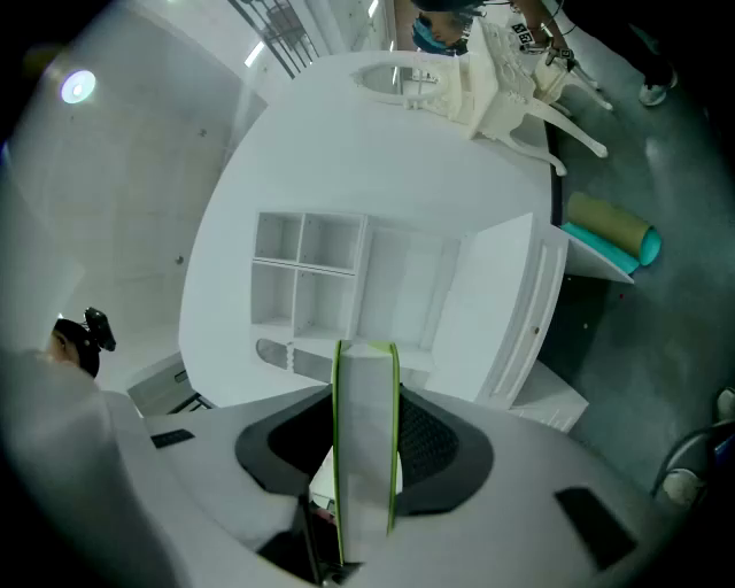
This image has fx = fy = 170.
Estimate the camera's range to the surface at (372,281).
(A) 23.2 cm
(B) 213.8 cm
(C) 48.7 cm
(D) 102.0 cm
(D) 102.0 cm
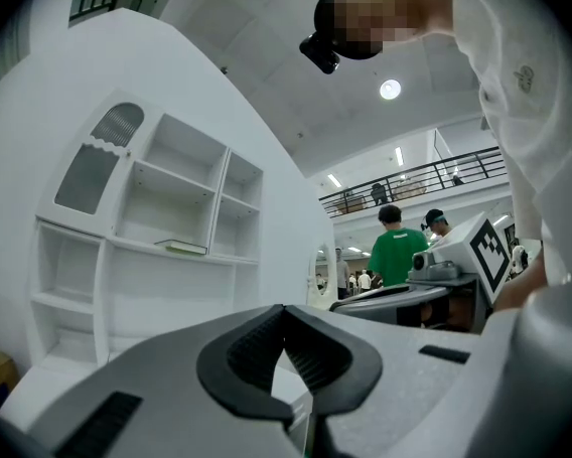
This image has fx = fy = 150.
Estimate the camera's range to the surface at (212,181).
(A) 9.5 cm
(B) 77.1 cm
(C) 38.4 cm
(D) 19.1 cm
(B) 77.1 cm
